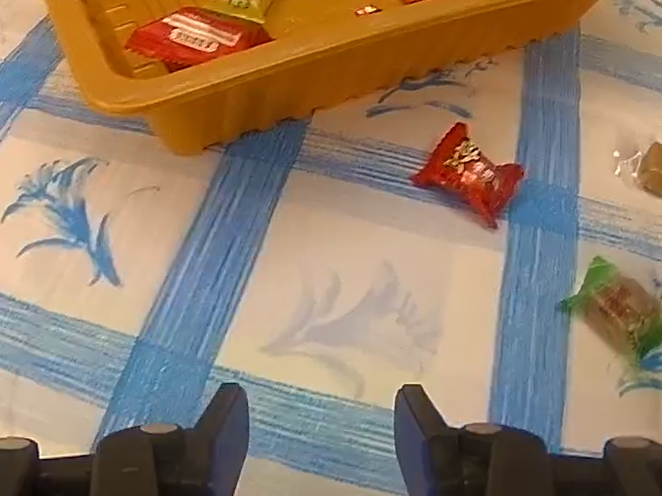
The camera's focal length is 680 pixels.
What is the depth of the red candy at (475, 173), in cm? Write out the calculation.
Actual size ≈ 3.6 cm
Edges: (433, 150), (512, 195)
Size in pixels = √((512 − 433)² + (195 − 150)²) = 91 px
Depth = focal length × actual size ÷ size in pixels = 680 × 3.6 ÷ 91 = 26.9 cm
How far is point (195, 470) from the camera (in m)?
0.091
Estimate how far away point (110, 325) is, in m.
0.219
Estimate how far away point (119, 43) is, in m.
0.271
